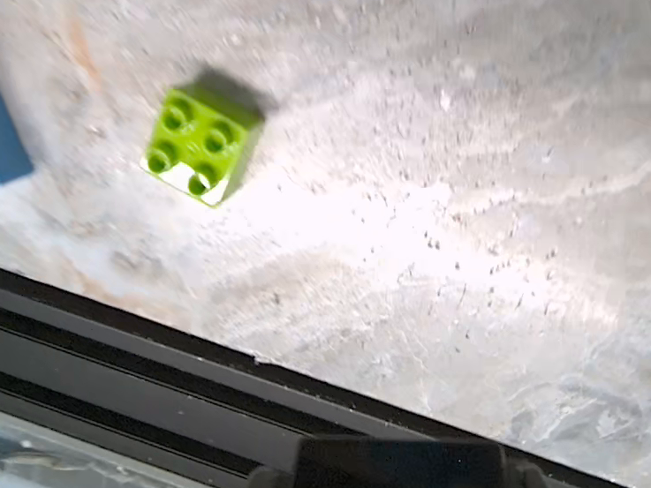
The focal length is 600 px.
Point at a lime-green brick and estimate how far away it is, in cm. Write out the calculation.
Pixel: (203, 131)
Edge pixels: (180, 190), (220, 97)
Apparent span = √((220 - 180)² + (190 - 97)²) = 101 px
True span ≈ 3.4 cm
Depth = focal length × true span / apparent span = 600 × 3.4 / 101 = 20.2 cm
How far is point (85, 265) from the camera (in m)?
0.241
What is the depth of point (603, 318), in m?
0.228
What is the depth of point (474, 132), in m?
0.216
